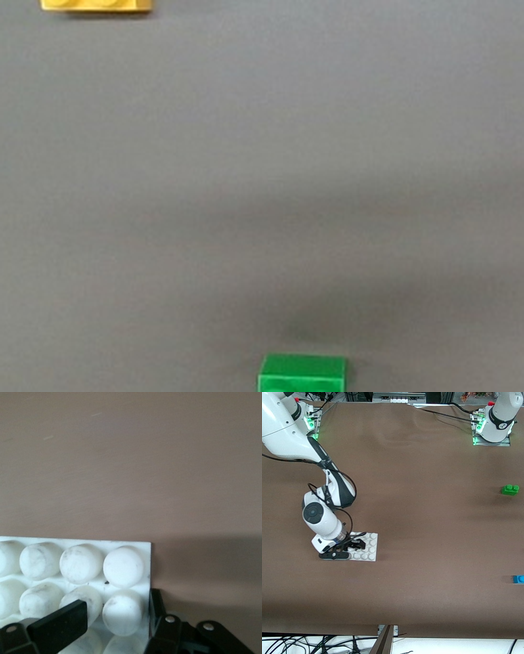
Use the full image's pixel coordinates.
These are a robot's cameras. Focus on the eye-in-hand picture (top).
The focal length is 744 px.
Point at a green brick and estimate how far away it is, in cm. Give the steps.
Position in the image: (301, 387)
Opposite edges: (257, 388), (345, 388)
Size in the image = 345 - 257 = 88 px
Physical size ≈ 6.3 cm
Depth = focal length · physical size / size in the image = 744 · 6.3 / 88 = 53.3 cm
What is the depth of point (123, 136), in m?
0.538
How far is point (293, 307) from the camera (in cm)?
56.7
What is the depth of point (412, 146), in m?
0.539
